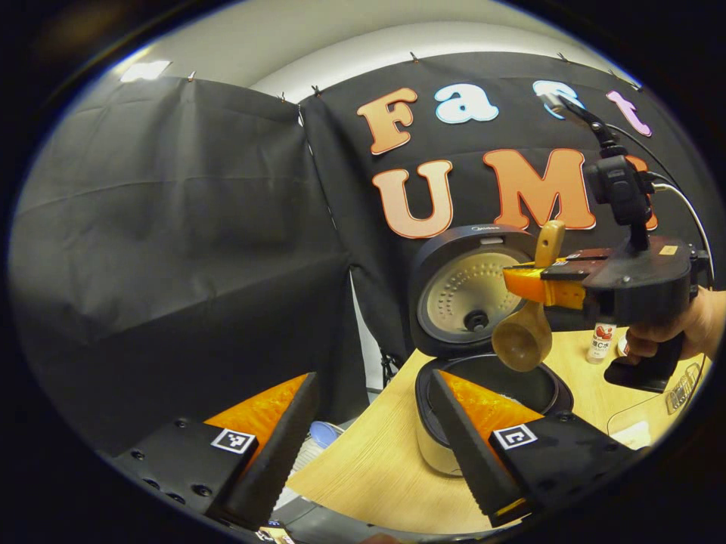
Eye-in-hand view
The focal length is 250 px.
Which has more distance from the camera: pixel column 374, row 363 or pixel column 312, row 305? pixel column 374, row 363
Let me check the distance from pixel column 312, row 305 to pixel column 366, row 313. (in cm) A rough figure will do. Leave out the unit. 33
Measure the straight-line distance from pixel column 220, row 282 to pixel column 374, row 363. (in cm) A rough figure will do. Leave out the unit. 88
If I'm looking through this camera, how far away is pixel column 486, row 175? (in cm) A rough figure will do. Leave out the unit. 66
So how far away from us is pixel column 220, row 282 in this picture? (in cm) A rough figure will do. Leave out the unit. 59
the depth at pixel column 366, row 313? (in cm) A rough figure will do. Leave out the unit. 112
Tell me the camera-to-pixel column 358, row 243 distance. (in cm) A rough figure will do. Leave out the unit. 104
